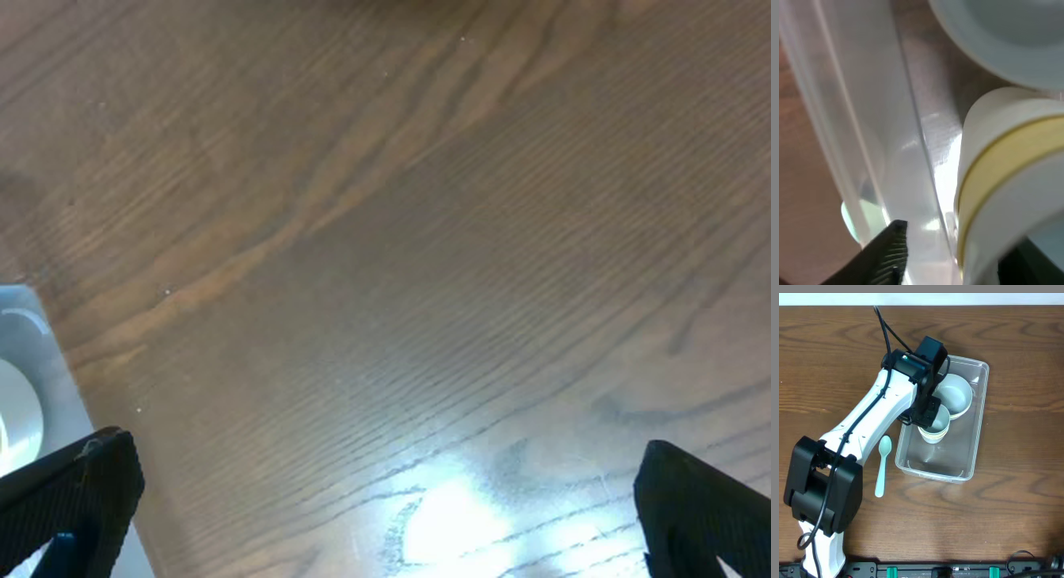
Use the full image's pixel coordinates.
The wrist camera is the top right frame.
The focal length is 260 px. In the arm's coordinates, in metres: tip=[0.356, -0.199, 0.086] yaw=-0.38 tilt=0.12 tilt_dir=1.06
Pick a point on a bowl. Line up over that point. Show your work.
Bowl: pixel (1057, 40)
Going straight down, the gripper lands at: (943, 145)
Offset right in the image ≈ 0.070 m
Offset up in the image ≈ 0.072 m
Image right, in the arm's axes = (cos(yaw), sin(yaw)) = (cos(-0.38), sin(-0.38)) = (0.929, -0.371)
Image up, in the arm's axes = (-sin(yaw), cos(yaw)) = (0.371, 0.929)
Move = offset right · image right + offset up · image up = 0.070 · (0.929, -0.371) + 0.072 · (0.371, 0.929) = (0.092, 0.041) m
Target = tip + move = (0.356, -0.199) + (0.092, 0.041) = (0.448, -0.158) m
Length of the move = √(0.092² + 0.041²) = 0.101 m
Lined up to begin with (within 0.02 m)? 0.101 ≥ 0.02, so no
